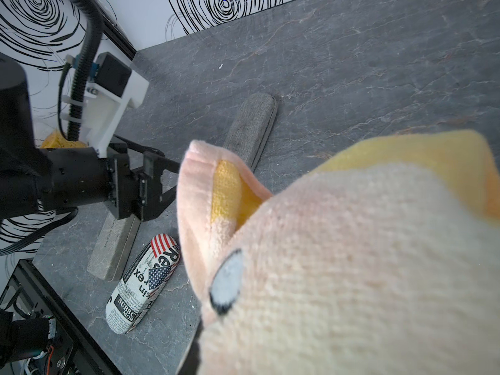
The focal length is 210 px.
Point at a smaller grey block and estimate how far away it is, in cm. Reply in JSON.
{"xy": [109, 255], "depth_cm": 38.8}
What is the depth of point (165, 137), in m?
0.49
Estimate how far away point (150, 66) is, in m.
0.66
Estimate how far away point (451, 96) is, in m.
0.24
